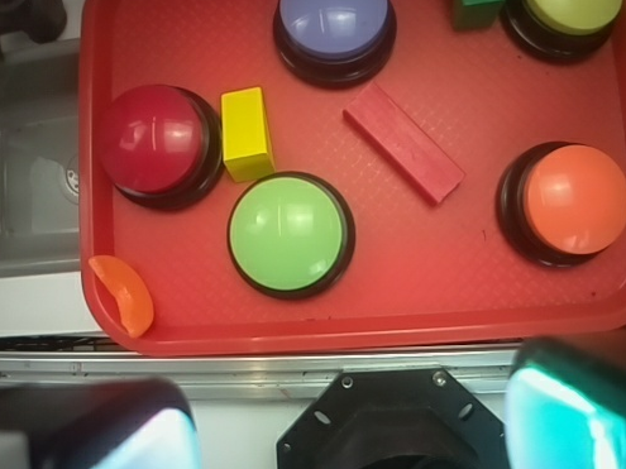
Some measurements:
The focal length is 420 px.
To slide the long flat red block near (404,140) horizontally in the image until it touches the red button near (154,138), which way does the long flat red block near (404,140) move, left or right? Left.
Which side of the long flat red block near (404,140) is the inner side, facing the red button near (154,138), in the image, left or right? Left.
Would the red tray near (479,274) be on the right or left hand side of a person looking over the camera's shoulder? Right.
